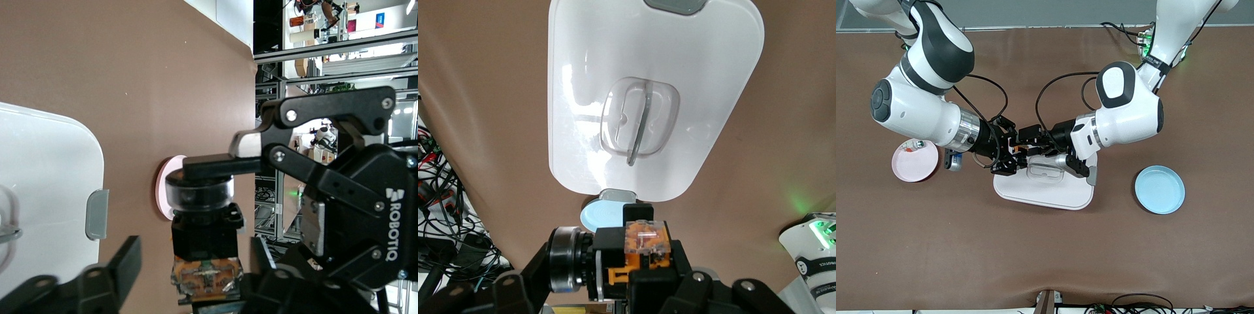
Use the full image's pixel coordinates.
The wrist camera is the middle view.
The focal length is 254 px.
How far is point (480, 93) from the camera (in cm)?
47.3
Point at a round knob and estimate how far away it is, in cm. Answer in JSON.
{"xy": [642, 124], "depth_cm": 30.1}
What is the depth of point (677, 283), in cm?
12.1
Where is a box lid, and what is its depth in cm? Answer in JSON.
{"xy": [587, 78], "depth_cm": 29.4}
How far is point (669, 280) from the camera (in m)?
0.119
